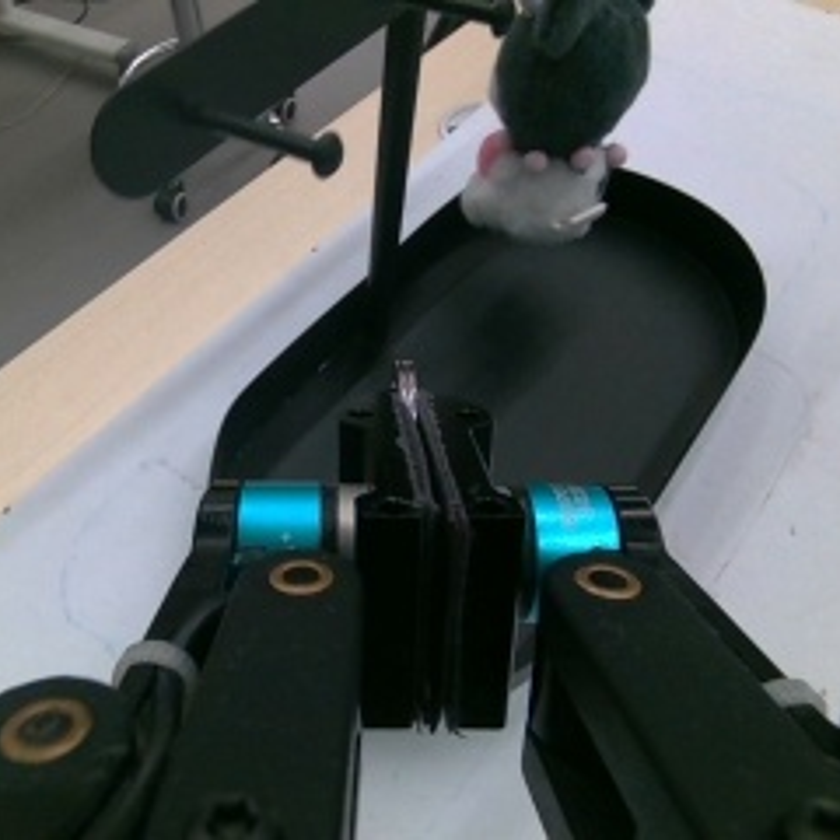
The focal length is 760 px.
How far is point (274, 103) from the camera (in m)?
0.19
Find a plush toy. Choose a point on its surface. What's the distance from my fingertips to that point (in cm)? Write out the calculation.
Where the fingertips would meet: pixel (398, 470), depth ≈ 11.4 cm
Plush toy: pixel (575, 54), depth ≈ 28.0 cm
Forward = object depth - fingertip depth = 28.0 - 11.4 = 16.6 cm
Right of the fingertips ≈ 8.0 cm
Down from the fingertips ≈ -14.3 cm
Total distance = √(forward² + right² + down²) = √(16.6² + 8.0² + (-14.3)²) = 23.3 cm
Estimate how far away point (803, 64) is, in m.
0.48
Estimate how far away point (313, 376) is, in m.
0.34
